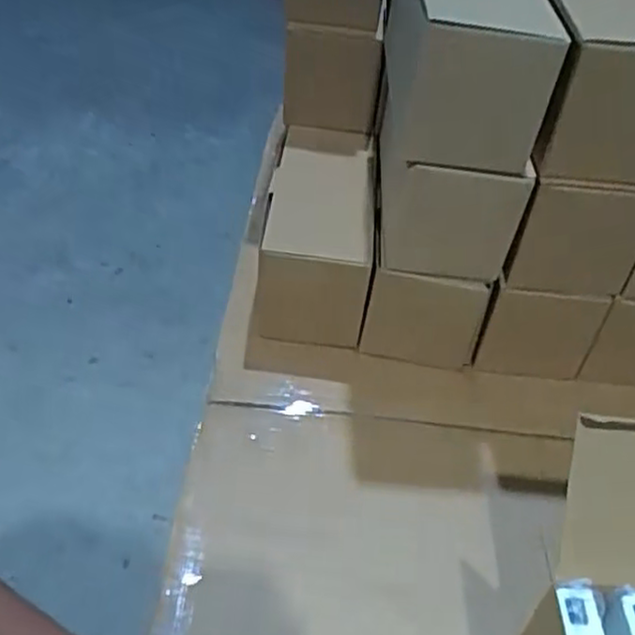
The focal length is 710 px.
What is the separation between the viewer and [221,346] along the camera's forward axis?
0.59 m

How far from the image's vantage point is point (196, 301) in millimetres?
1834

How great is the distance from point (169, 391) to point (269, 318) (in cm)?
102.6

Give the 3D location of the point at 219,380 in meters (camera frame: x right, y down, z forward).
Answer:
(-0.081, 0.052, 0.579)

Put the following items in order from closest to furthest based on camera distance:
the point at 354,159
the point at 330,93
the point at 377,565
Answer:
the point at 377,565
the point at 354,159
the point at 330,93

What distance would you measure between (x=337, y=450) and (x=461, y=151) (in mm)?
240

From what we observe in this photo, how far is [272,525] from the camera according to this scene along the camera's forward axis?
49.1 cm

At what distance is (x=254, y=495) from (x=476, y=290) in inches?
9.24

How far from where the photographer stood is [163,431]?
151.3cm

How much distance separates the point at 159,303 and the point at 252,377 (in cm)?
128.1

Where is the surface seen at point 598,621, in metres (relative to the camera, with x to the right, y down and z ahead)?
(0.145, 0.156, 0.358)

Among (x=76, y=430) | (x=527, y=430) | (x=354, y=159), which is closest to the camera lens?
(x=527, y=430)

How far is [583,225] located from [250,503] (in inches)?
12.50

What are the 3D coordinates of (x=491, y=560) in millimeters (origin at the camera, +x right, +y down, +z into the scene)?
(121, 170, 488)

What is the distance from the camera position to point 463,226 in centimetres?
53.2

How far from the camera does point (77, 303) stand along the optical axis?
1.80 meters

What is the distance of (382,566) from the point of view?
0.48 metres

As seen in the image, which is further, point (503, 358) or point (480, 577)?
point (503, 358)

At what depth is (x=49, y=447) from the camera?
4.782 ft

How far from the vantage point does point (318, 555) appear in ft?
1.58

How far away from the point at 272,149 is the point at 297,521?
18.83 inches

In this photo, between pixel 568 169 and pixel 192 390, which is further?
pixel 192 390

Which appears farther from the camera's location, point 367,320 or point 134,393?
point 134,393
